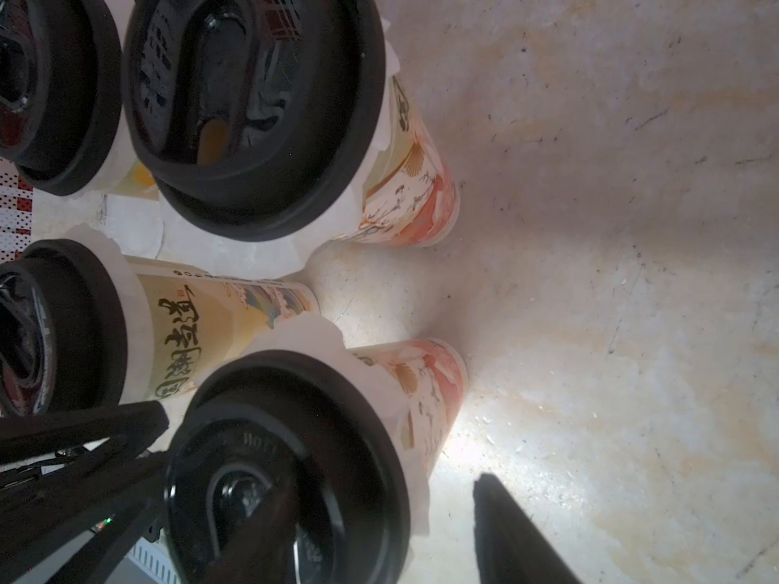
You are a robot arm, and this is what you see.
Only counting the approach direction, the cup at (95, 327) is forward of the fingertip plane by 7 centimetres.
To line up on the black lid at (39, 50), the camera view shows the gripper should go up.
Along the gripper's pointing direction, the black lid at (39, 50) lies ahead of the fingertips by 11 centimetres.
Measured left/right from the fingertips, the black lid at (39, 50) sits 14 centimetres to the left.
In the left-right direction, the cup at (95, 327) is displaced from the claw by 13 centimetres to the left.
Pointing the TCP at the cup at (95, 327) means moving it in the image up.
